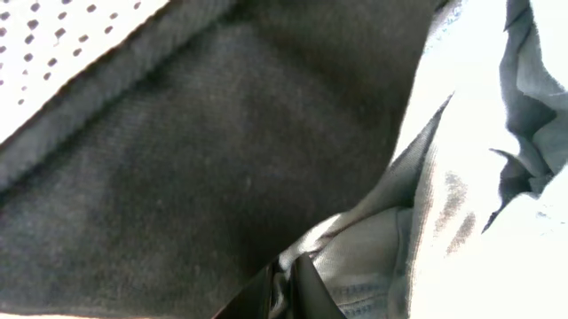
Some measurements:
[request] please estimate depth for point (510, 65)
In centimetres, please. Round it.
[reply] 9 centimetres.
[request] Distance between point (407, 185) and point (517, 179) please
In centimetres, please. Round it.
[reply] 4 centimetres.
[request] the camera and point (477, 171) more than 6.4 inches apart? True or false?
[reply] False.
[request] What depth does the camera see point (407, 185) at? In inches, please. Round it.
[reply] 4 inches.
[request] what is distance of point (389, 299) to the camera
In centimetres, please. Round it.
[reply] 11 centimetres.
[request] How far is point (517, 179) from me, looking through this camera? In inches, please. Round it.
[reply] 4 inches.
